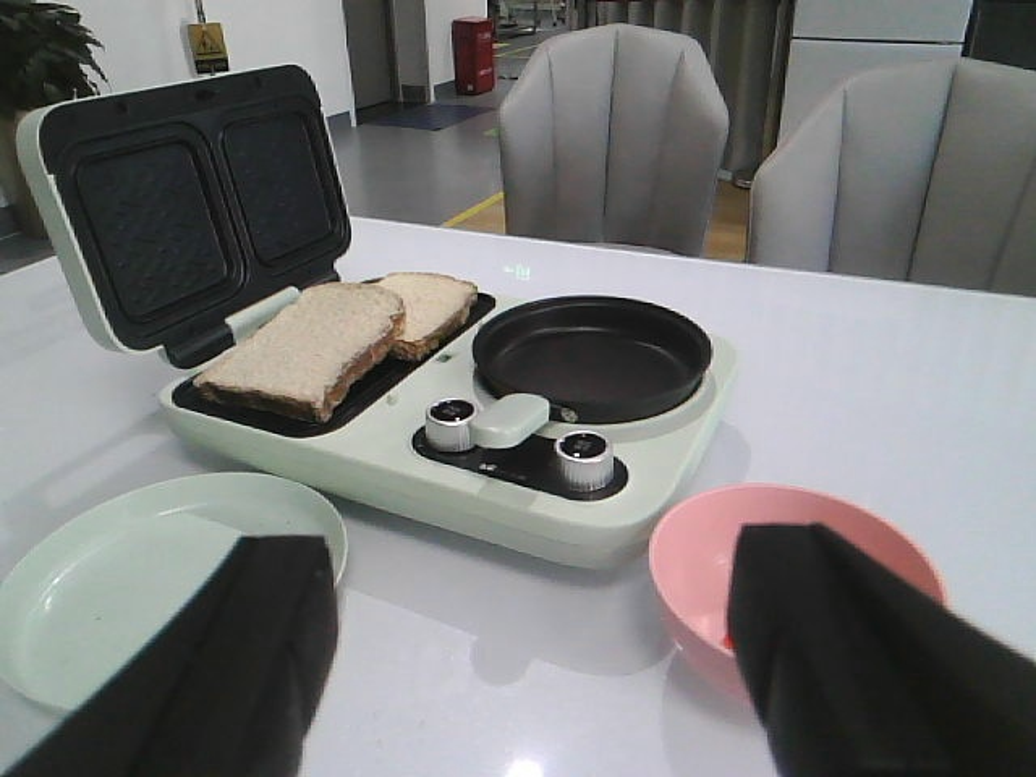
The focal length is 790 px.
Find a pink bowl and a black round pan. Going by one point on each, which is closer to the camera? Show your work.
Pink bowl: at (696, 534), depth ≈ 41.8 cm
Black round pan: at (612, 360), depth ≈ 57.5 cm
Comparison: 41.8 < 57.5
Closer to the camera: pink bowl
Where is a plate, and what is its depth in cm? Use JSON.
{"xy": [106, 581], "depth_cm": 45.9}
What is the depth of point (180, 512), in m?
0.510
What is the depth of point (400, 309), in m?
0.574
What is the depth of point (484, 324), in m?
0.583
